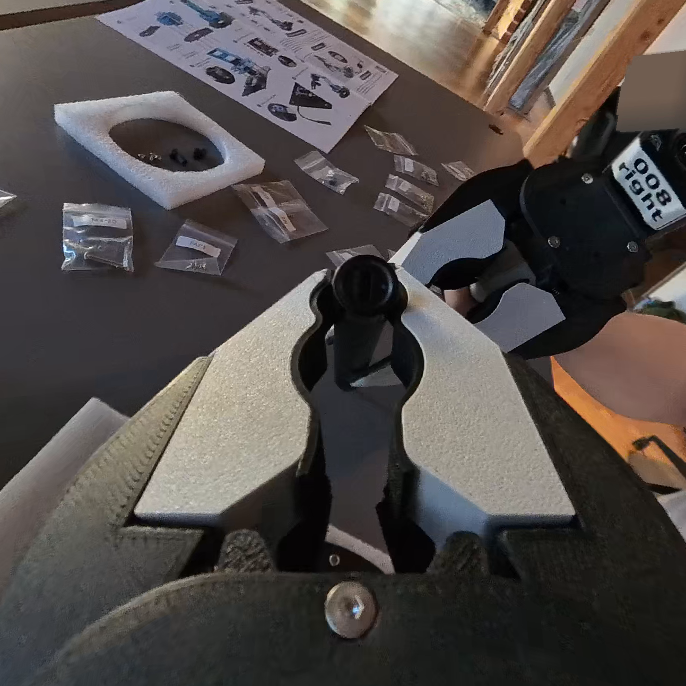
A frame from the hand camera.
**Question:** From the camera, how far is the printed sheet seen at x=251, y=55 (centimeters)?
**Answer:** 52.5cm

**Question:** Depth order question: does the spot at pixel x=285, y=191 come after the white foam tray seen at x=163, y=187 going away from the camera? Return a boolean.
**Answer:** True

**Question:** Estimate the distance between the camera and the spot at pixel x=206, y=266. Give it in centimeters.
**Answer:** 30.5cm

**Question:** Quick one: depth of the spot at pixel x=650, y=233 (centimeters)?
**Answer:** 19.6cm

